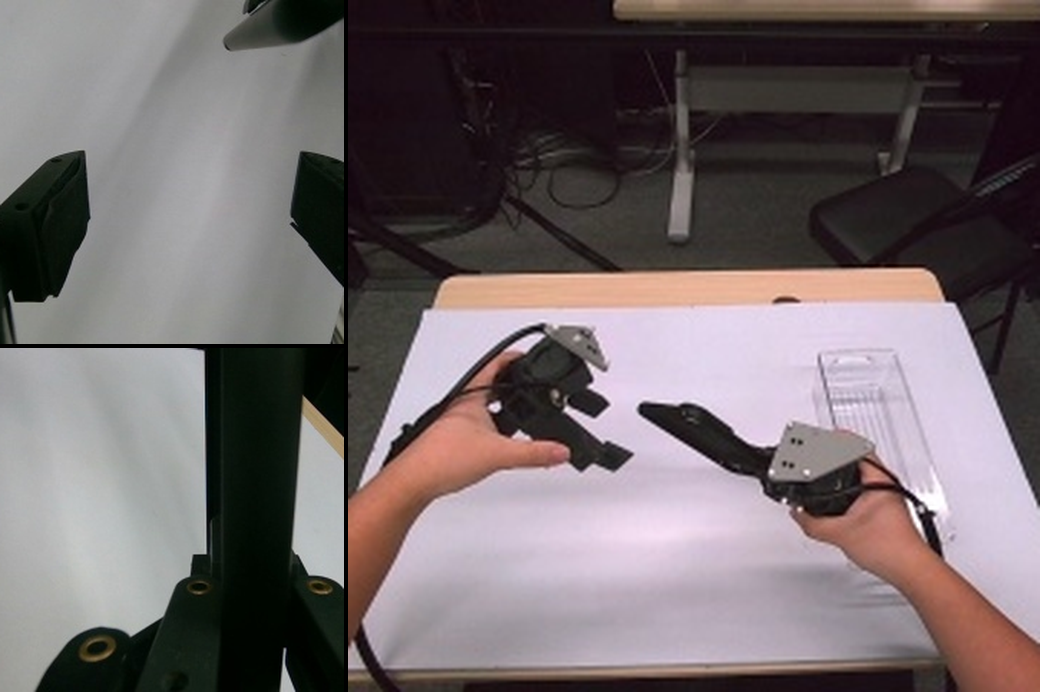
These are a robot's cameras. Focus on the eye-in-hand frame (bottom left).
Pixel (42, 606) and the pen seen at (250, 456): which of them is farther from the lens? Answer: Pixel (42, 606), I'd say.
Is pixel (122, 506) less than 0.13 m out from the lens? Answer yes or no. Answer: No.
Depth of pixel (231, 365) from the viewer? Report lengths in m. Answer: Roughly 0.048 m.
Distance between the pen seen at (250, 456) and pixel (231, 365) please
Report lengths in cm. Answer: My estimate is 1.5 cm.
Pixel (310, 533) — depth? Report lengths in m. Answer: 0.287 m from the camera.
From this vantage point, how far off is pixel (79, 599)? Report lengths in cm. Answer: Pixel (79, 599) sits about 19.6 cm away.
